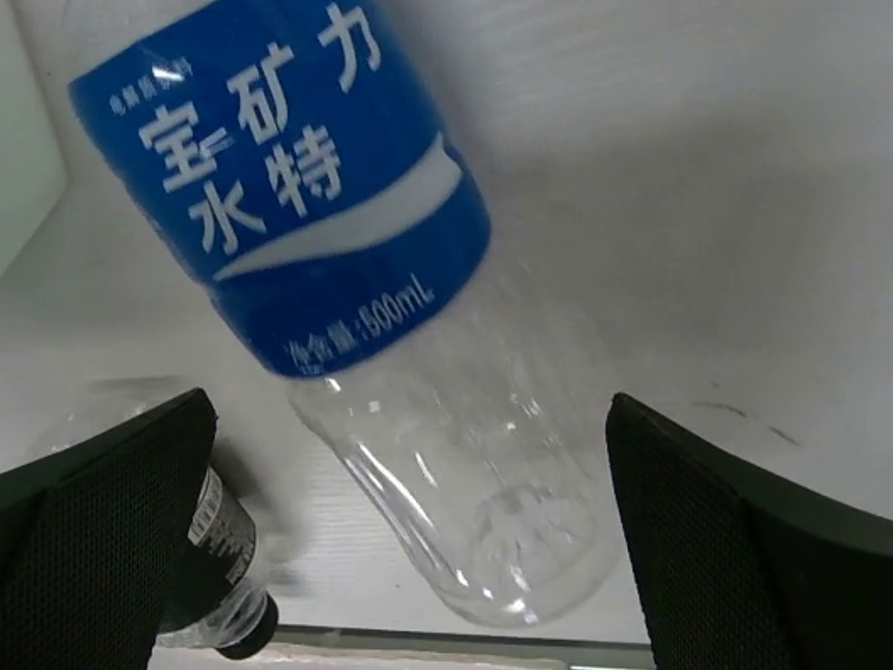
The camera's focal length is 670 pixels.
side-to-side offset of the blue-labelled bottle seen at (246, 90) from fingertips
left 25 mm

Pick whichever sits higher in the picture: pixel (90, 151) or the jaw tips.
pixel (90, 151)

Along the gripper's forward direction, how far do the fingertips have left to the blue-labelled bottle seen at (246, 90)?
~16 mm

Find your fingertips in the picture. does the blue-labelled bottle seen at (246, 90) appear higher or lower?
higher

